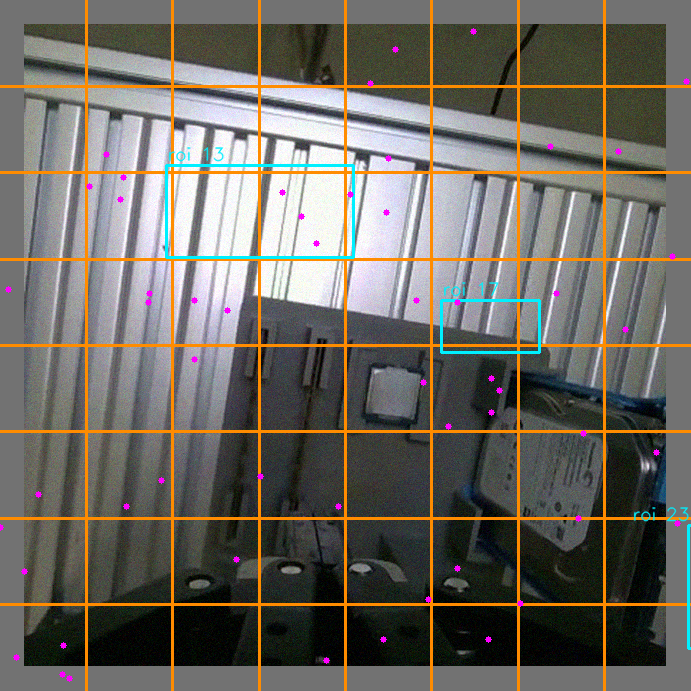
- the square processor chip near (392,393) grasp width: 32 millimetres.
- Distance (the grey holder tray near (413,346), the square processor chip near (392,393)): 34 millimetres.
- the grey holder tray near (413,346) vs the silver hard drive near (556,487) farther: The grey holder tray.
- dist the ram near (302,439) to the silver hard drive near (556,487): 150 millimetres.
